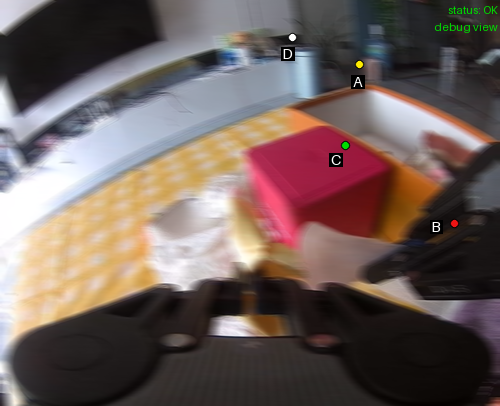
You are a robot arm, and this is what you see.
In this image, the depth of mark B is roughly 12.1 cm.
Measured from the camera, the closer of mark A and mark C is mark C.
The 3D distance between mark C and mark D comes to 215.5 cm.
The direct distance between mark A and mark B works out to 292.1 cm.
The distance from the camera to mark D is 184.7 cm.
